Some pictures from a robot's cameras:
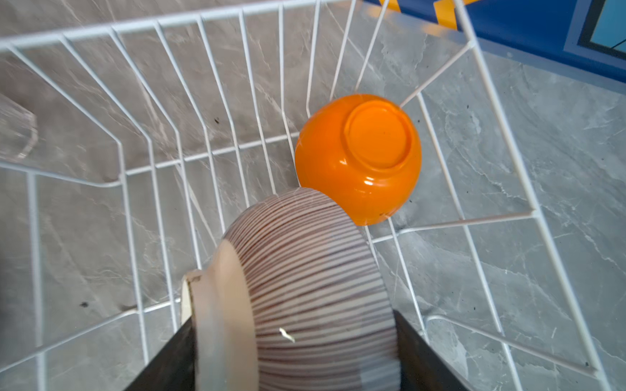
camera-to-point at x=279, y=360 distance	71 millimetres.
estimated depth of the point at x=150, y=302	213 millimetres.
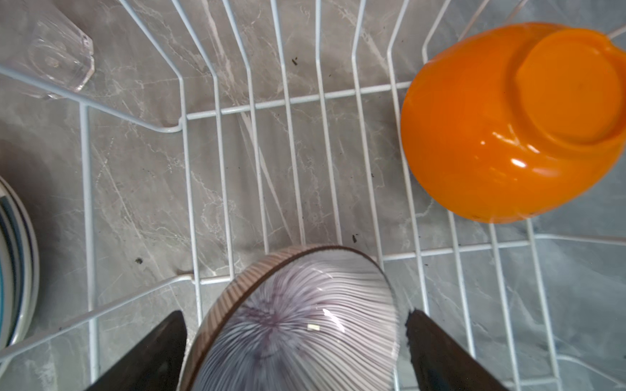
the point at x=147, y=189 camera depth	189 millimetres.
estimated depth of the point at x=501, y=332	194 millimetres.
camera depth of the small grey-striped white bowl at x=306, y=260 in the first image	80 millimetres.
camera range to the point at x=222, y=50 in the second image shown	194 millimetres.
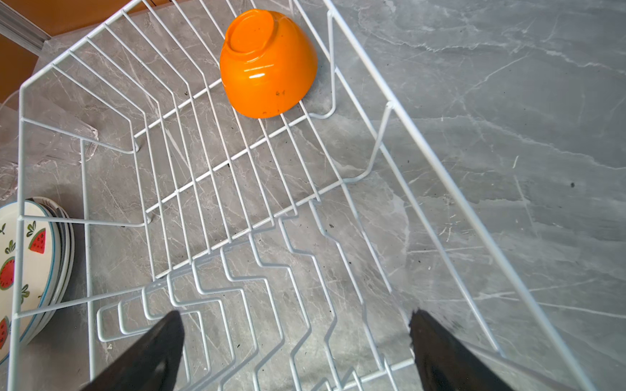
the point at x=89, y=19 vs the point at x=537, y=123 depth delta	243 millimetres.
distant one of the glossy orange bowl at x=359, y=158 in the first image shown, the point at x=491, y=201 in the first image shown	The point at x=491, y=201 in the first image shown.
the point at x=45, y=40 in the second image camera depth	188 millimetres.
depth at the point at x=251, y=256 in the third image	266 millimetres.
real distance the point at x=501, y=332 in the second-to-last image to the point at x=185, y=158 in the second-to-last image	272 millimetres.
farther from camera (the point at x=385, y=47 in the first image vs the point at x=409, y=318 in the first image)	The point at x=385, y=47 in the first image.
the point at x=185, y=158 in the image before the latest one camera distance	190 millimetres.
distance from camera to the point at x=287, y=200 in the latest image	270 millimetres.
